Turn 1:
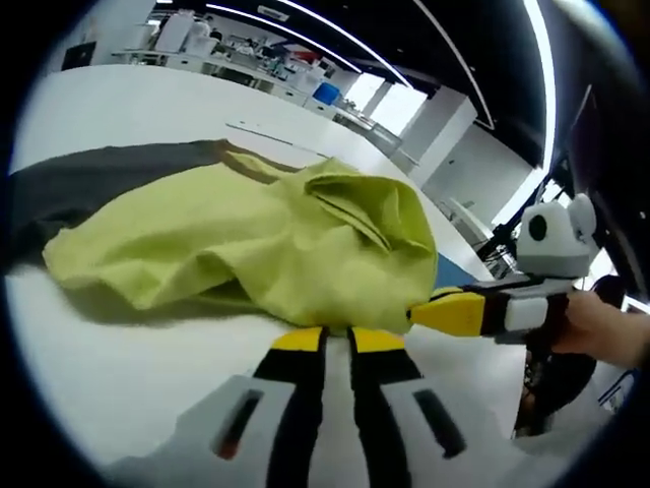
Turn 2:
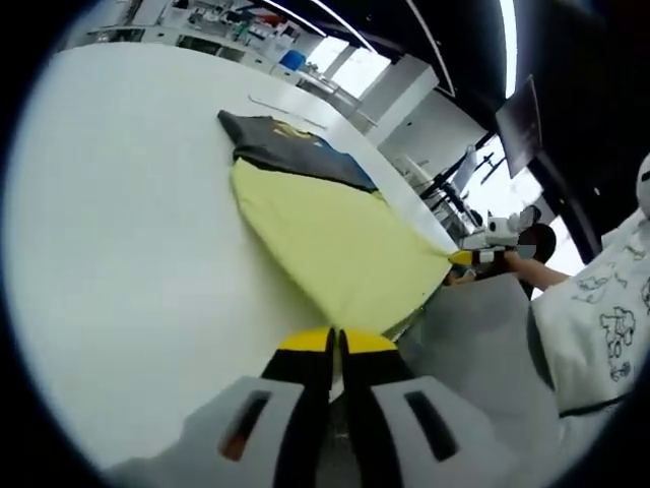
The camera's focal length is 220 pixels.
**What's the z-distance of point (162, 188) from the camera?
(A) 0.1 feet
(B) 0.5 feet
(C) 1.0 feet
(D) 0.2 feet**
B

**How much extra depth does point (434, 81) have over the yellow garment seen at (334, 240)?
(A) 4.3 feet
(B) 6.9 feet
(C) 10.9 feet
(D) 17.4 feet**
C

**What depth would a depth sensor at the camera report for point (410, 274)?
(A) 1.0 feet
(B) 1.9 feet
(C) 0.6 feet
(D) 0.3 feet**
A

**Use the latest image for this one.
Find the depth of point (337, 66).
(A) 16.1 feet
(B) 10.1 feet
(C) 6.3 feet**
A

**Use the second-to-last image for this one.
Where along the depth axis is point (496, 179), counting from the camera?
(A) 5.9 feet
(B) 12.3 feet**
B

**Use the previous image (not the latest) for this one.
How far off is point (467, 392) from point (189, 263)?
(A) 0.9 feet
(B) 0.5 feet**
A

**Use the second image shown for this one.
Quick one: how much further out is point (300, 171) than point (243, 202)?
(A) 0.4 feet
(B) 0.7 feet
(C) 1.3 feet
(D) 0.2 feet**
A

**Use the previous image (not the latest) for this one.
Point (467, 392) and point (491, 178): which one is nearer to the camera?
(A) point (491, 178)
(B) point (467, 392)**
B

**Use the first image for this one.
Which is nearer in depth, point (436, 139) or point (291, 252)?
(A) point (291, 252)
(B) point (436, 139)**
A

